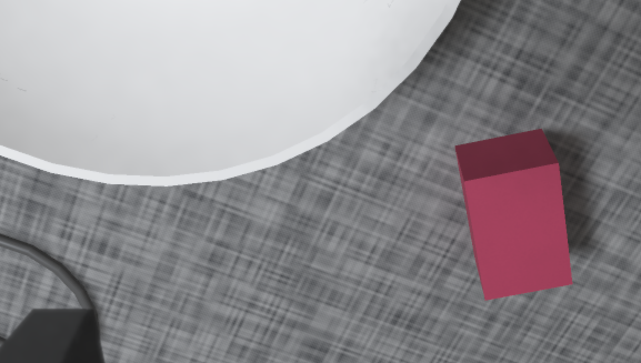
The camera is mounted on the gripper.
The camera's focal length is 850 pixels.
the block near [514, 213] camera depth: 0.266m
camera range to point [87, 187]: 0.295m
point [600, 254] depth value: 0.303m
